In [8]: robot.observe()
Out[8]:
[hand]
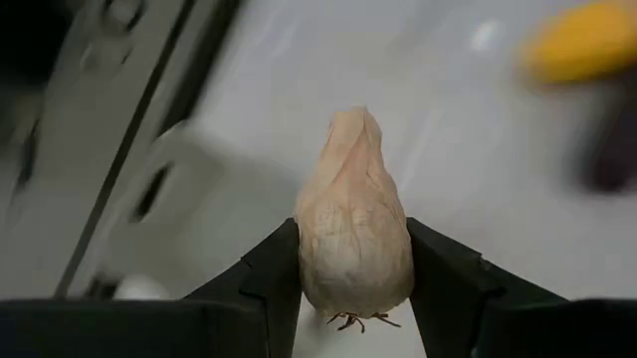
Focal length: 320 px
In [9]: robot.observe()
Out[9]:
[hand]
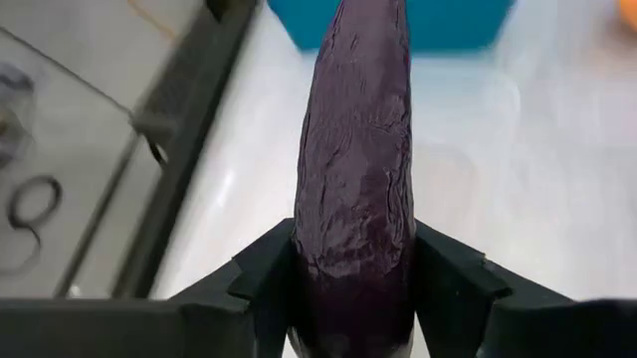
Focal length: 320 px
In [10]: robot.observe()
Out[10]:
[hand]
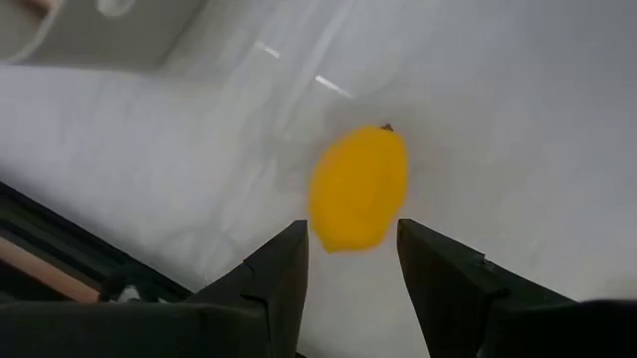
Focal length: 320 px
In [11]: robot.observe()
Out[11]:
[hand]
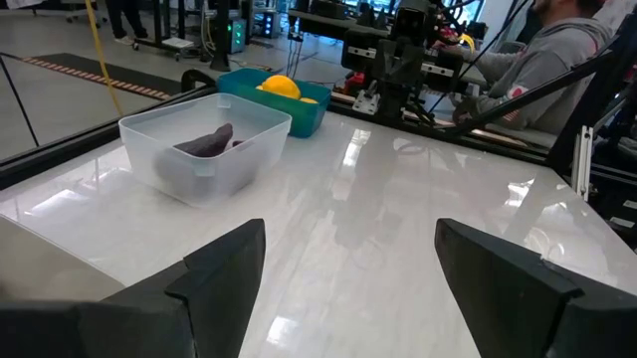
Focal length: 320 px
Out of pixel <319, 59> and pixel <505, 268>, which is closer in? Pixel <505, 268>
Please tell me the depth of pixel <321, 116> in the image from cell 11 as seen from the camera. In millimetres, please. 600 millimetres
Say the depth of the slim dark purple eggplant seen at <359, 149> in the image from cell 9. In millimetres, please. 78 millimetres
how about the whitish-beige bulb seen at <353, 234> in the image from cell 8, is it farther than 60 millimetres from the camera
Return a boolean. True
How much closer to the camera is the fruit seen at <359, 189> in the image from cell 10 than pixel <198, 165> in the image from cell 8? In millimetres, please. 141 millimetres
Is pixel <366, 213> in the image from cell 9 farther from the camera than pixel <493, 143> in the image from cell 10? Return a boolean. False
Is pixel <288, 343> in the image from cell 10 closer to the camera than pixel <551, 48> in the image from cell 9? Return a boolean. True
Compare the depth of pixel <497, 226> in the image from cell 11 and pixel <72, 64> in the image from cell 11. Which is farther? Pixel <72, 64> in the image from cell 11
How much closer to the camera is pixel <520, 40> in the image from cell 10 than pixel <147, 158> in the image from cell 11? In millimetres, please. 163 millimetres
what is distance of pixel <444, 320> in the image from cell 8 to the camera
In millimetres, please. 74 millimetres
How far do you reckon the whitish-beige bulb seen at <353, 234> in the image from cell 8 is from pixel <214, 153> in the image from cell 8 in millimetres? 250 millimetres
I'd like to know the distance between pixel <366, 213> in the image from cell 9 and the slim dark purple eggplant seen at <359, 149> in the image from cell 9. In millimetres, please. 15 millimetres
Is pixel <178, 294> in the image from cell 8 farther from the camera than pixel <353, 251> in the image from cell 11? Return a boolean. False
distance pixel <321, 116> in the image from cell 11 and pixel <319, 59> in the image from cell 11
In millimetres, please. 4469 millimetres
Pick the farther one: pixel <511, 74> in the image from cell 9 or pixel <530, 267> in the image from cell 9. Pixel <511, 74> in the image from cell 9
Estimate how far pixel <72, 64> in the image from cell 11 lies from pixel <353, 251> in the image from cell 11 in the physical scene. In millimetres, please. 3913 millimetres
